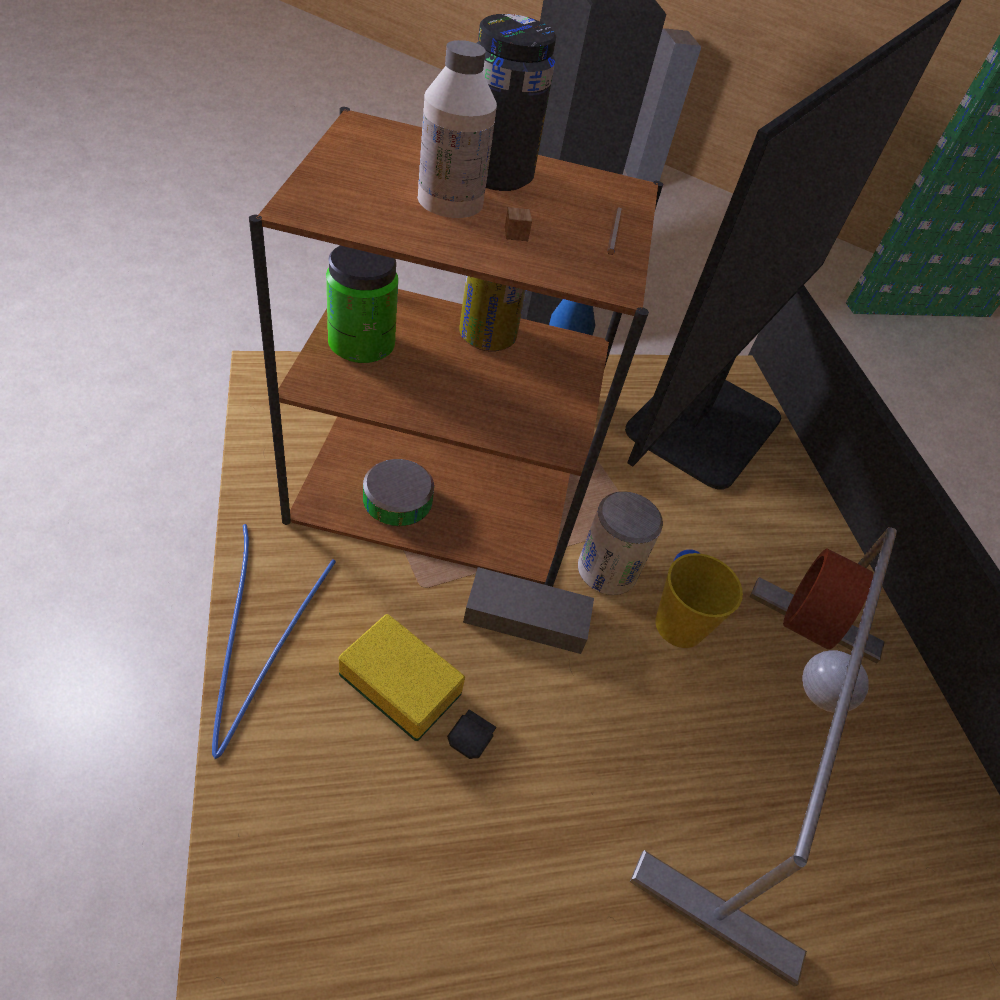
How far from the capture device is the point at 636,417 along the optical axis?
1.115m

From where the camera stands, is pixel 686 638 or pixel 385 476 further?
pixel 385 476

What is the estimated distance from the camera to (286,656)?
2.645ft

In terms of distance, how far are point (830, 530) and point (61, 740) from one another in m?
1.363

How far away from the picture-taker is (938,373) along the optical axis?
259.2cm

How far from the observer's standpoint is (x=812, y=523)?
3.419 ft

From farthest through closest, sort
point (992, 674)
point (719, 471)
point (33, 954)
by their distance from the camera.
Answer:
point (33, 954)
point (719, 471)
point (992, 674)

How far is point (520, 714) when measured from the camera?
802 mm

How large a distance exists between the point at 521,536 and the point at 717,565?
0.766ft

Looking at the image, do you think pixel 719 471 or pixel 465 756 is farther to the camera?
pixel 719 471

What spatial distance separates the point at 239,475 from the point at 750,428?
2.352 feet

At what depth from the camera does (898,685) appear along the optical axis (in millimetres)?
893

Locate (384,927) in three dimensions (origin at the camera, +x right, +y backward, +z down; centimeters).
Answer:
(-9.8, -65.8, 36.4)

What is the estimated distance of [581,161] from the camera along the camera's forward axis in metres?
1.912

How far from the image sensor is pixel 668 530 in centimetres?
99.6

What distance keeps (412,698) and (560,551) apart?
22.6 centimetres

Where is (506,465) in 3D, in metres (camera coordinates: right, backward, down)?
(0.009, -1.020, -0.046)
